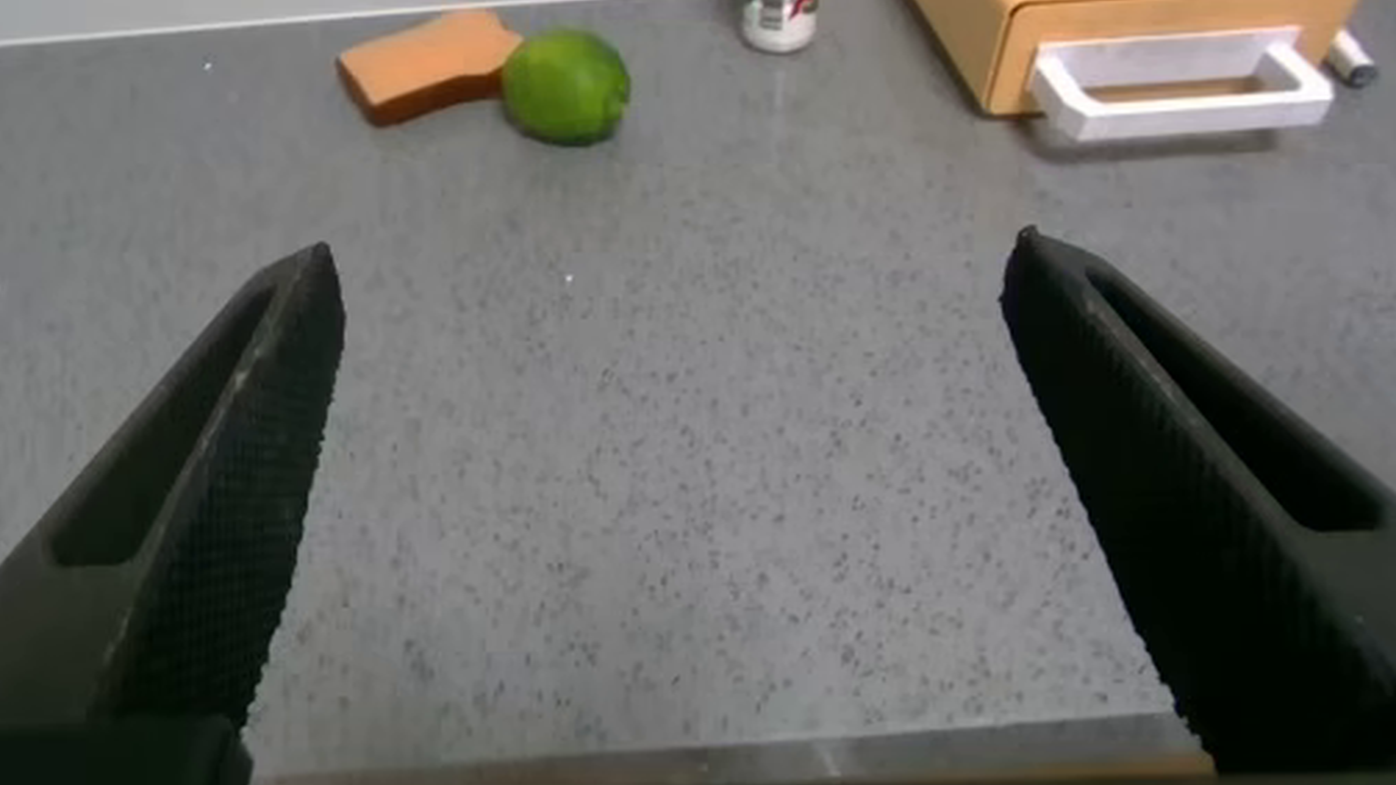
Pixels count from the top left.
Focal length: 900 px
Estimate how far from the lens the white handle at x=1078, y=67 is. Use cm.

About 51.5 cm.

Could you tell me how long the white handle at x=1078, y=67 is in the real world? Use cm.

About 15.1 cm.

